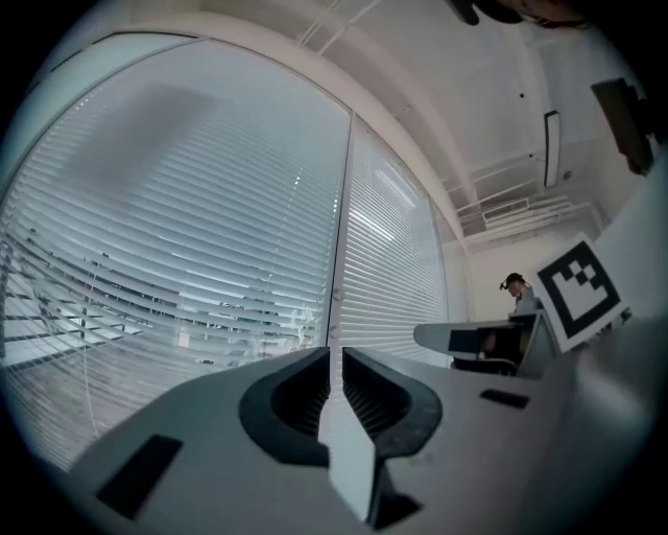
Query: Report the depth value at the surface at [279, 270].
Result: 0.36 meters
Query: Report the depth value at the surface at [449, 320].
Result: 1.17 meters
Query: Report the depth value at the surface at [203, 189].
Result: 0.27 meters
Query: Report the depth value at the surface at [406, 242].
Result: 0.82 meters
Query: Report the depth value at the surface at [464, 221].
Result: 2.86 meters
Query: Report the depth value at the surface at [281, 275].
Result: 0.36 meters
